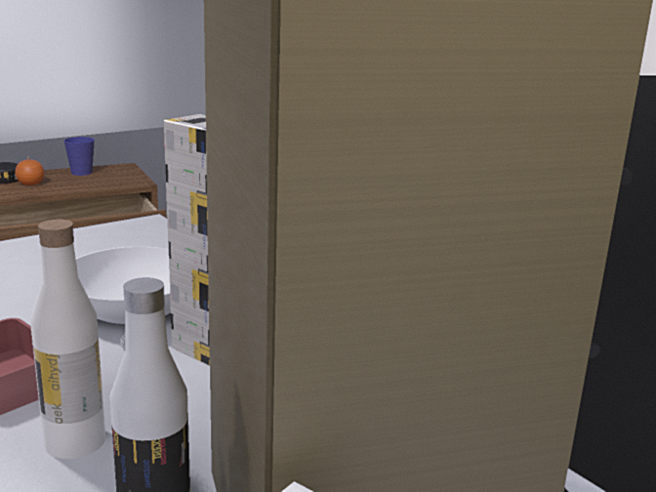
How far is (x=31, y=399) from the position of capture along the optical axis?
32.21 inches

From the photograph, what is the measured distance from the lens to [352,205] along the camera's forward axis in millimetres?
406

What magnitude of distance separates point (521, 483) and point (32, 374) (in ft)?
1.770

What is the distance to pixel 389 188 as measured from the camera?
1.341 ft

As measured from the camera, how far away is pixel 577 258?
461mm

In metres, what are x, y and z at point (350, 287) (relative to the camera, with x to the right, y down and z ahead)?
(0.013, 0.023, 0.423)

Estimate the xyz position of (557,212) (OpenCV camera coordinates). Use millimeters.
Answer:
(134, -20, 446)

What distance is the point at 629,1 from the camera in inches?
16.19

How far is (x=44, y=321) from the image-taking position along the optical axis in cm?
68.4

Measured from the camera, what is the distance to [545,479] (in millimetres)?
519

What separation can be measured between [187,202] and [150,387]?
0.332 metres

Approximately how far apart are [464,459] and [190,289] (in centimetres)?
48.2

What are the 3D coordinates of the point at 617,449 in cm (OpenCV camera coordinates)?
(35.4, 24.9, 93.5)

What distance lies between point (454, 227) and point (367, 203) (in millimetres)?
56

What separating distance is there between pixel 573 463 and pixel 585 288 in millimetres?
604

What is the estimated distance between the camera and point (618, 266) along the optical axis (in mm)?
888

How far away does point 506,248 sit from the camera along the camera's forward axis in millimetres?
444
